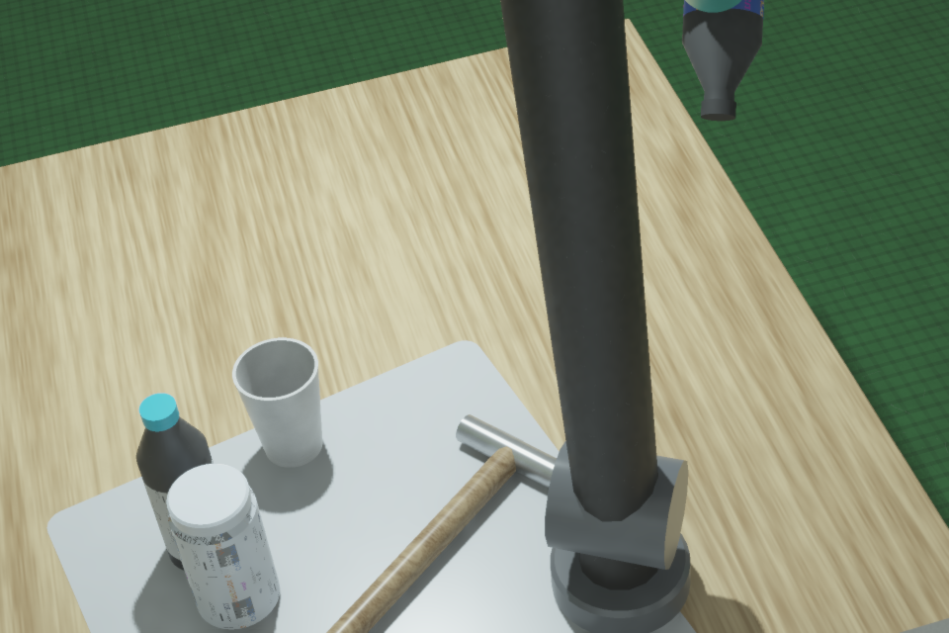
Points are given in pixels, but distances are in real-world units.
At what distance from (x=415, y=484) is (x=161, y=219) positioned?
479 millimetres

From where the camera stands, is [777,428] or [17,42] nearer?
[777,428]

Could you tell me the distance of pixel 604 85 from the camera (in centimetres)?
94.0

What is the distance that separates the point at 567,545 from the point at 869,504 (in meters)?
0.29

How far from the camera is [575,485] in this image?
128.5 centimetres

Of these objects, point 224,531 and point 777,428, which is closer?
point 224,531

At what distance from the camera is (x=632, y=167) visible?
1017 mm

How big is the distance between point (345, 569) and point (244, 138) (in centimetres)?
62.4

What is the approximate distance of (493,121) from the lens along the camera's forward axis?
6.134 ft

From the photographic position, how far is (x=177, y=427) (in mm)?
1360

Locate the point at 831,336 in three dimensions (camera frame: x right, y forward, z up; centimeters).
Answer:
(59.2, 279.4, -3.4)

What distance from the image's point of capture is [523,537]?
1.45m

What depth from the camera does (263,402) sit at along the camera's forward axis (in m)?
1.45

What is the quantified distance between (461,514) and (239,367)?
0.24 m

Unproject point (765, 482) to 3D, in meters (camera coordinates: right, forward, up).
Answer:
(0.254, 1.472, -0.144)

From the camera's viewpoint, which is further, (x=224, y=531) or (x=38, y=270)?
(x=38, y=270)

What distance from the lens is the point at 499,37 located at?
3.49 metres

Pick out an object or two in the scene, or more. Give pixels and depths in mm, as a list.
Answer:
- hammer (449, 517): 1441 mm
- cup (287, 415): 1471 mm
